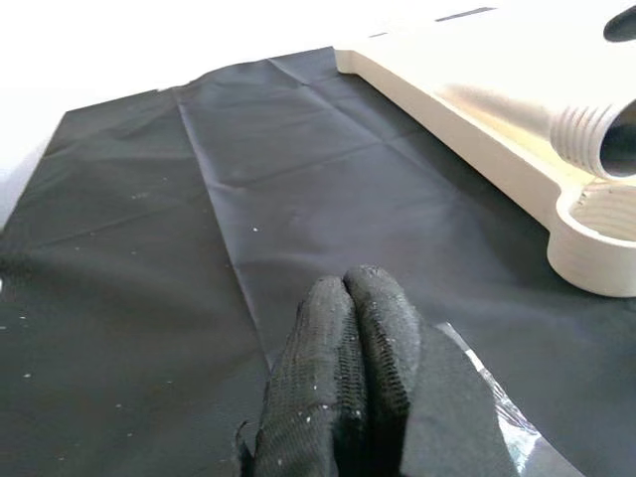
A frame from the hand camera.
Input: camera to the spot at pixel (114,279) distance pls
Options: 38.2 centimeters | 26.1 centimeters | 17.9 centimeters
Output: 26.1 centimeters
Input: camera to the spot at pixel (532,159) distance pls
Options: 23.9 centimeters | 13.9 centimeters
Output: 23.9 centimeters
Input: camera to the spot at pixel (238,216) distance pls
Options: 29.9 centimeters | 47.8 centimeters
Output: 29.9 centimeters
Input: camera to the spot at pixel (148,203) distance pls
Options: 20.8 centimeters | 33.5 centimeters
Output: 33.5 centimeters
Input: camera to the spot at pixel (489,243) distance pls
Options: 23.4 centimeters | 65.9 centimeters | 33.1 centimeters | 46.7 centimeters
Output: 23.4 centimeters
